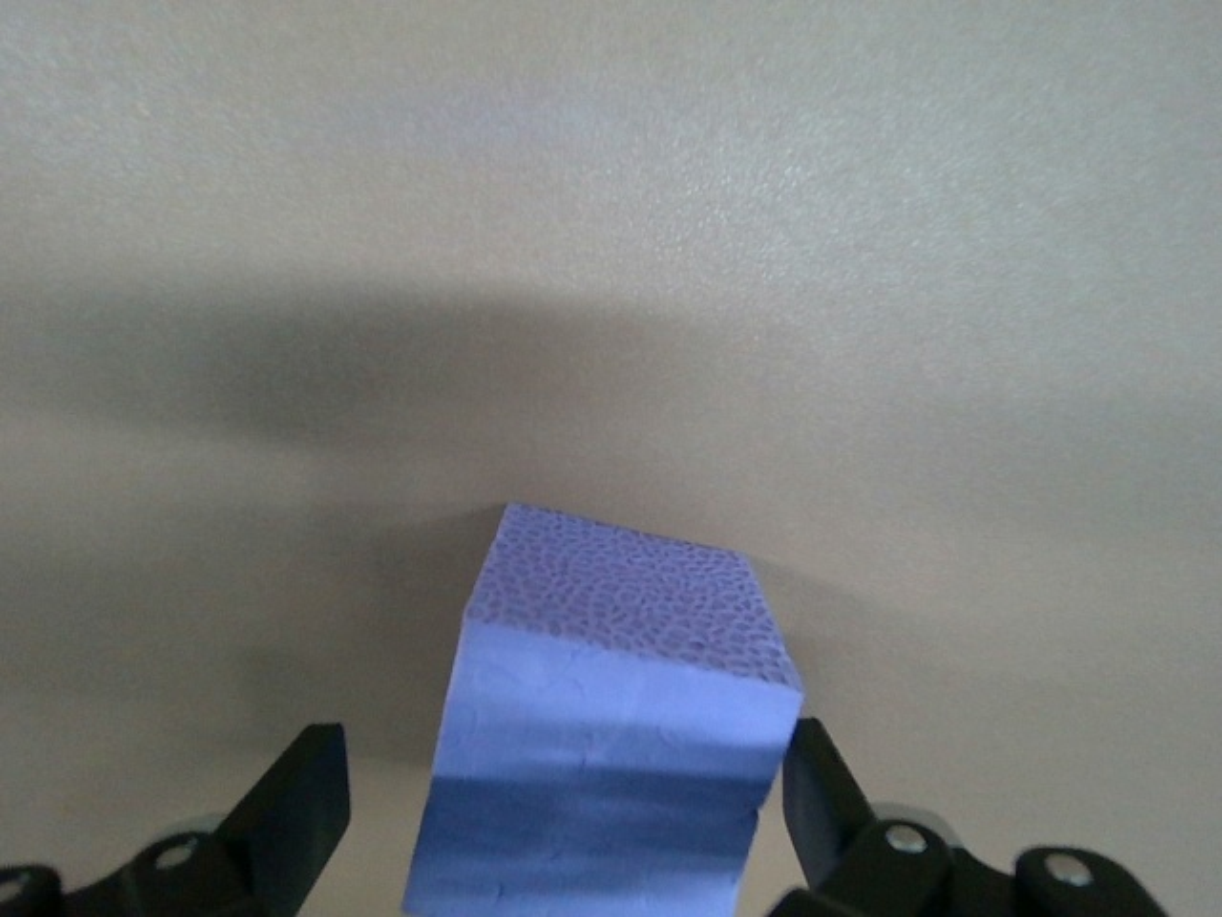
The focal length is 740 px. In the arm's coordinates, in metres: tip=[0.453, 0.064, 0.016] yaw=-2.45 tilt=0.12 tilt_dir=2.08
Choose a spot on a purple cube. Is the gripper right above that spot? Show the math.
Purple cube: at (611, 746)
Where the gripper would land: (567, 730)
Error right in the picture ≈ 0.011 m
Error up in the picture ≈ 0.022 m (as if seen from straight overhead; perspective puts the point's pixel below the landing spot)
Picture right, in the arm's axes = (cos(yaw), sin(yaw)) = (cos(-2.45), sin(-2.45)) = (-0.770, -0.638)
Picture up, in the arm's axes = (-sin(yaw), cos(yaw)) = (0.638, -0.770)
Move = error right × picture right + error up × picture up = 0.011 × (-0.770, -0.638) + 0.022 × (0.638, -0.770) = (0.006, -0.024) m
Goal = tip + move = (0.453, 0.064) + (0.006, -0.024) = (0.459, 0.040) m
Distance to move = √(0.006² + (-0.024)²) = 0.025 m
Lined up (within 0.02 m)? 0.025 ≥ 0.02, so no
